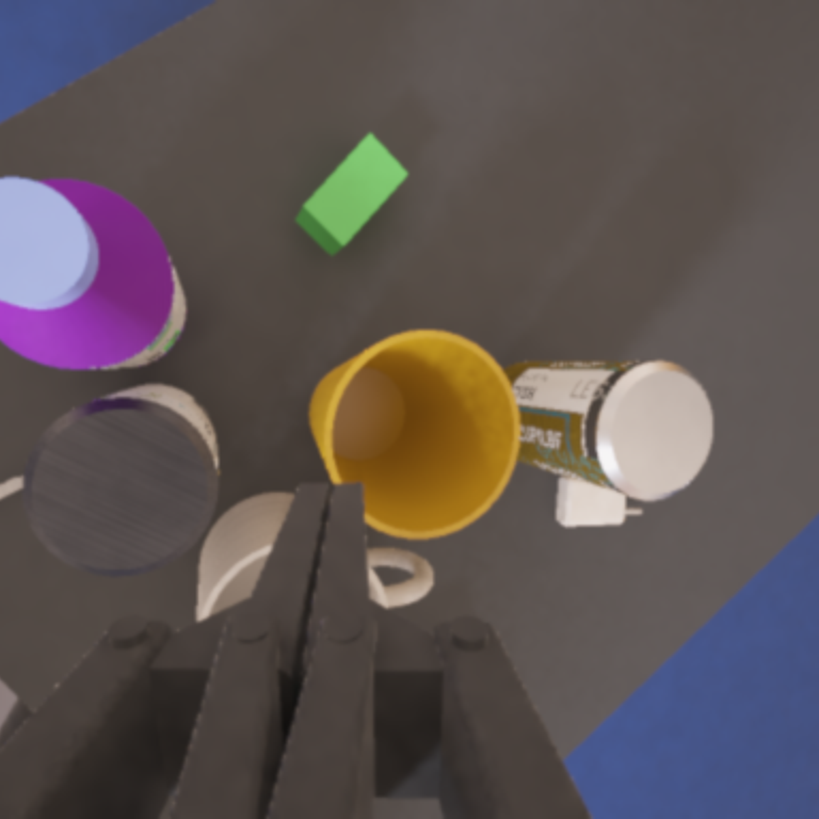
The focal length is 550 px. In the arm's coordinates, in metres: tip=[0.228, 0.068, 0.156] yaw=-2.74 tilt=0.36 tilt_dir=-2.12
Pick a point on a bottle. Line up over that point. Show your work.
Bottle: pixel (56, 263)
Going straight down, the gripper lands at: (254, 421)
Offset right in the picture ≈ -0.060 m
Offset up in the picture ≈ 0.060 m
Picture right, in the arm's axes = (cos(yaw), sin(yaw)) = (cos(-2.74), sin(-2.74)) = (-0.920, -0.391)
Picture up, in the arm's axes = (-sin(yaw), cos(yaw)) = (0.391, -0.920)
Move = offset right × picture right + offset up × picture up = -0.060 × (-0.920, -0.391) + 0.060 × (0.391, -0.920) = (0.079, -0.032) m
New position = tip + move = (0.228, 0.068) + (0.079, -0.032) = (0.307, 0.036) m
Distance to move = √(0.079² + (-0.032)²) = 0.085 m
Lined up already (within 0.02 m)? 0.085 ≥ 0.02, so no
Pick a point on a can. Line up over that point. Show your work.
Can: pixel (124, 480)
Going straight down, the gripper lands at: (254, 421)
Offset right in the picture ≈ -0.055 m
Offset up in the picture ≈ -0.006 m
Picture right, in the arm's axes = (cos(yaw), sin(yaw)) = (cos(-2.74), sin(-2.74)) = (-0.920, -0.391)
Picture up, in the arm's axes = (-sin(yaw), cos(yaw)) = (0.391, -0.920)
Move = offset right × picture right + offset up × picture up = -0.055 × (-0.920, -0.391) + (-0.006) × (0.391, -0.920) = (0.048, 0.027) m
New position = tip + move = (0.228, 0.068) + (0.048, 0.027) = (0.276, 0.095) m
Distance to move = √(0.048² + 0.027²) = 0.055 m
Lined up already (within 0.02 m)? 0.055 ≥ 0.02, so no
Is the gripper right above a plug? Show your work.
Plug: pixel (589, 504)
Going straight down, the gripper lands at: (254, 421)
Offset right in the picture ≈ 0.224 m
Offset up in the picture ≈ -0.064 m
Picture right, in the arm's axes = (cos(yaw), sin(yaw)) = (cos(-2.74), sin(-2.74)) = (-0.920, -0.391)
Picture up, in the arm's axes = (-sin(yaw), cos(yaw)) = (0.391, -0.920)
Move = offset right × picture right + offset up × picture up = 0.224 × (-0.920, -0.391) + (-0.064) × (0.391, -0.920) = (-0.231, -0.029) m
New position = tip + move = (0.228, 0.068) + (-0.231, -0.029) = (-0.003, 0.039) m
Distance to move = √((-0.231)² + (-0.029)²) = 0.233 m
Lined up (within 0.02 m)? 0.233 ≥ 0.02, so no
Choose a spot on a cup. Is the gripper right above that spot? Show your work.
Cup: pixel (419, 431)
Going straight down, the gripper lands at: (254, 421)
Offset right in the picture ≈ 0.095 m
Offset up in the picture ≈ -0.007 m
Picture right, in the arm's axes = (cos(yaw), sin(yaw)) = (cos(-2.74), sin(-2.74)) = (-0.920, -0.391)
Picture up, in the arm's axes = (-sin(yaw), cos(yaw)) = (0.391, -0.920)
Move = offset right × picture right + offset up × picture up = 0.095 × (-0.920, -0.391) + (-0.007) × (0.391, -0.920) = (-0.090, -0.031) m
New position = tip + move = (0.228, 0.068) + (-0.090, -0.031) = (0.138, 0.037) m
Distance to move = √((-0.090)² + (-0.031)²) = 0.095 m
Lined up (within 0.02 m)? 0.095 ≥ 0.02, so no
